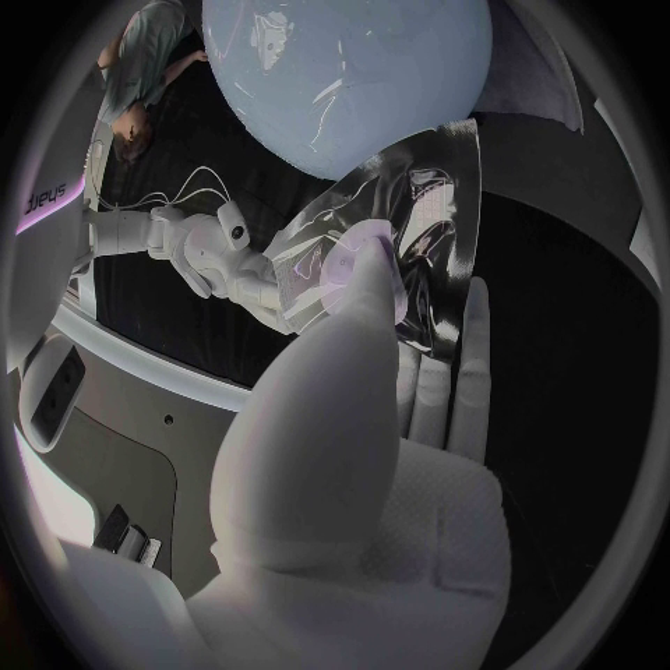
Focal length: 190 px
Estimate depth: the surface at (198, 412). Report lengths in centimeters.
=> Estimated at 125.3 cm.
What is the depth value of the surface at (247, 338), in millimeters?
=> It's roughly 1427 mm from the lens.
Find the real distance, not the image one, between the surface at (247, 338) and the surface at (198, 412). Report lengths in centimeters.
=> Approximately 64.7 cm.
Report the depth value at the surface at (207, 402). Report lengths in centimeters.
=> The depth is 134.5 cm.
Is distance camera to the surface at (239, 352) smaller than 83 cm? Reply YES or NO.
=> NO
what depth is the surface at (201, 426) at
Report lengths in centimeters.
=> The depth is 121.1 cm.
